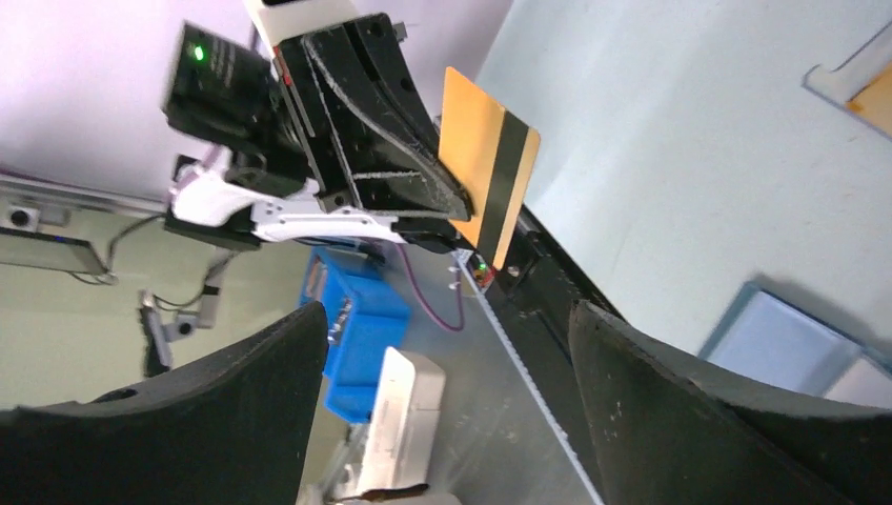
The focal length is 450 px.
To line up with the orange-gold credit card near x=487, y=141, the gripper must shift right.
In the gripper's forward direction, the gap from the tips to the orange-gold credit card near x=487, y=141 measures 6.8 cm.
